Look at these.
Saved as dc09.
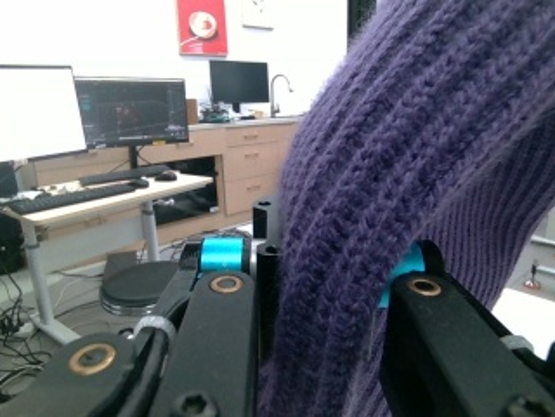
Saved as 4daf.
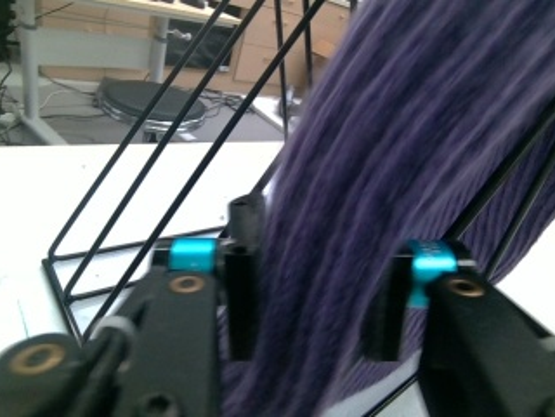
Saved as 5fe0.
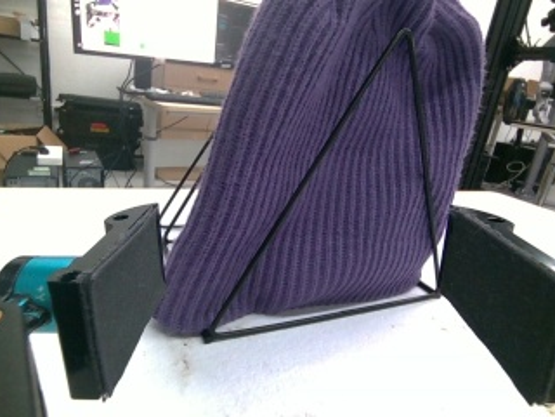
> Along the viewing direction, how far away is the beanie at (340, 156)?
0.22 meters.
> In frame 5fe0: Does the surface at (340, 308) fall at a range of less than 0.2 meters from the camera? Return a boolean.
False
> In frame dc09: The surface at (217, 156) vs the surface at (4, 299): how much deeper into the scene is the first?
0.93 meters.
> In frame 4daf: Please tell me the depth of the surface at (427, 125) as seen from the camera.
0.08 meters.
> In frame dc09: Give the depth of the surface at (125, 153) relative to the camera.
2.50 meters.
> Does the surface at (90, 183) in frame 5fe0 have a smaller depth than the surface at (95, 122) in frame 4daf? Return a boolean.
True
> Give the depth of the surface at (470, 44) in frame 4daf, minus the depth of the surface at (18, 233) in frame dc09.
-2.30 meters.
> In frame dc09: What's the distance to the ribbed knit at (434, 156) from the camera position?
0.07 meters.
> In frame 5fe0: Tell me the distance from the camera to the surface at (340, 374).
0.21 meters.
